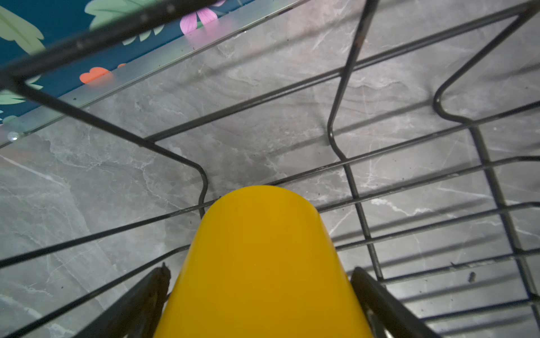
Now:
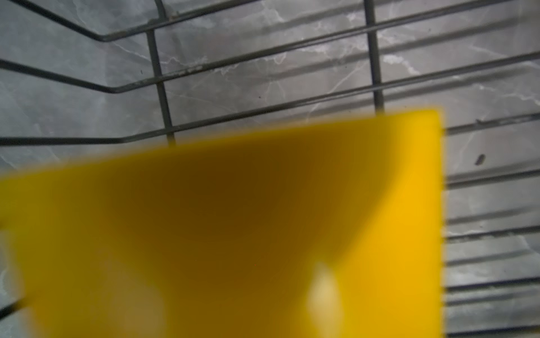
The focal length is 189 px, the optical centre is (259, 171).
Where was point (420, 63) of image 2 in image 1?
[401, 203]
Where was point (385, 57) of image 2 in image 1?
[372, 200]
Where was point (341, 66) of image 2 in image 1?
[339, 209]
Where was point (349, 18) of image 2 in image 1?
[340, 175]
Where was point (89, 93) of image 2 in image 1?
[153, 239]
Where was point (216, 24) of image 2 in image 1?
[242, 186]
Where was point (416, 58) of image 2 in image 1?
[397, 199]
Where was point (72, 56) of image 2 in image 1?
[142, 214]
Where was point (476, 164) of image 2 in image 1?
[469, 280]
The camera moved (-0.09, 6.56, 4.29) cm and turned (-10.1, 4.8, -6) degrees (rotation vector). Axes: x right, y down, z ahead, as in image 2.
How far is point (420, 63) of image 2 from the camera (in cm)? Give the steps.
Match in image 1: (401, 203)
Lens distortion: small, but non-square pixels can throw off triangulation
Depth: about 11.0 cm
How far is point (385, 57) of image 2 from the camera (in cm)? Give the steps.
Match in image 1: (372, 200)
Lens distortion: small, but non-square pixels can throw off triangulation
Depth: about 11.1 cm
